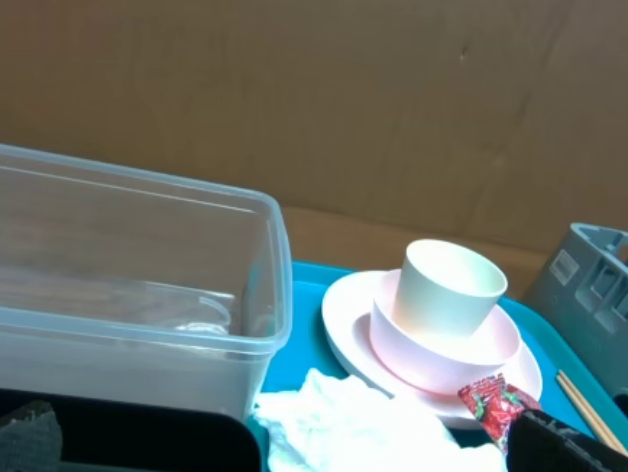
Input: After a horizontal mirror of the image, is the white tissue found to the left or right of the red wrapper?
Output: right
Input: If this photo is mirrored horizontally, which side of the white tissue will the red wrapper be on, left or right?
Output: left
